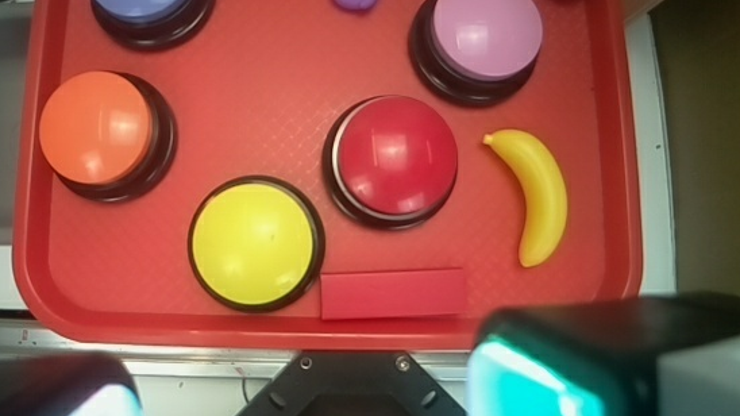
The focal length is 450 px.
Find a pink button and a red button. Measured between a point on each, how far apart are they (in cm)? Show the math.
Pink button: at (485, 24), depth ~ 27.0 cm
Red button: at (394, 157), depth ~ 26.5 cm
Offset across the image ~ 10.2 cm
Depth offset = 27.0 - 26.5 = 0.5 cm
Straight-line distance = sqrt(offset across the image**2 + depth offset**2) = sqrt(10.2**2 + 0.5**2) = 10.2 cm
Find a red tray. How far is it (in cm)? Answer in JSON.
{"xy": [308, 92], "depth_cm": 30.0}
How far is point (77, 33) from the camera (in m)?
0.300
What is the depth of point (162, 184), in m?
0.292
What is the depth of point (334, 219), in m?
0.292
